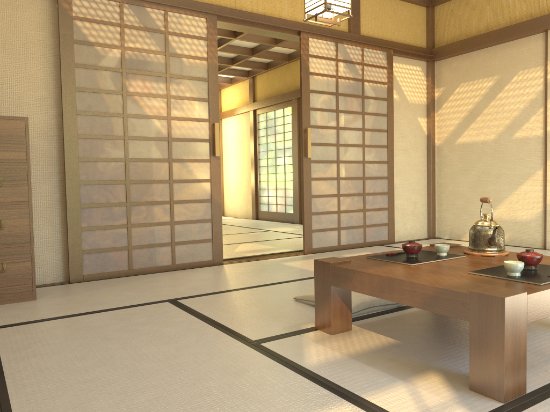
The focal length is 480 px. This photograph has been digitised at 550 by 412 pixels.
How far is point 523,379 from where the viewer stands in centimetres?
161

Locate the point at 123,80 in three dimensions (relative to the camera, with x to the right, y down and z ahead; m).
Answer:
(-1.23, -1.01, 3.85)

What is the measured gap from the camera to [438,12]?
19.3 ft

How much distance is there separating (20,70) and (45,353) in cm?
236

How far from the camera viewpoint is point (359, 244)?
209 inches

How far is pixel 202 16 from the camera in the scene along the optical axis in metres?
4.21

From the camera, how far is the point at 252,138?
970 centimetres

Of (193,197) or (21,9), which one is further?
(193,197)

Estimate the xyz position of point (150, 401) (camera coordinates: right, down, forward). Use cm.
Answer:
(-42, 67, 162)

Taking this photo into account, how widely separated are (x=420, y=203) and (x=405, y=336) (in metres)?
4.00

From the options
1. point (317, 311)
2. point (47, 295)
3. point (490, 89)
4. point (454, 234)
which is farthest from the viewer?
point (454, 234)

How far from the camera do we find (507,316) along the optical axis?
1.54 metres

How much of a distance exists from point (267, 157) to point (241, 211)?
1.55 meters

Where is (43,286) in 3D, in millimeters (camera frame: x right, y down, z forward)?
(-1720, 600, 3535)

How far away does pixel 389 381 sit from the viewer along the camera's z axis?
174 centimetres

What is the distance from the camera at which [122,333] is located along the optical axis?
93.5 inches

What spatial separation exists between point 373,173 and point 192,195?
222 cm

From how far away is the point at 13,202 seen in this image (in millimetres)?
3027

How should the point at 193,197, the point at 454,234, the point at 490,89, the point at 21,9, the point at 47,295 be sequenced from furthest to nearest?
the point at 454,234, the point at 490,89, the point at 193,197, the point at 21,9, the point at 47,295

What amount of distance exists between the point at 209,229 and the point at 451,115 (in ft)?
11.2

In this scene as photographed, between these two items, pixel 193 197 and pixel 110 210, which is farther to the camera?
pixel 193 197

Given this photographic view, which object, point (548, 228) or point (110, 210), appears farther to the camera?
point (548, 228)

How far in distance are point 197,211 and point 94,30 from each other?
1.67m
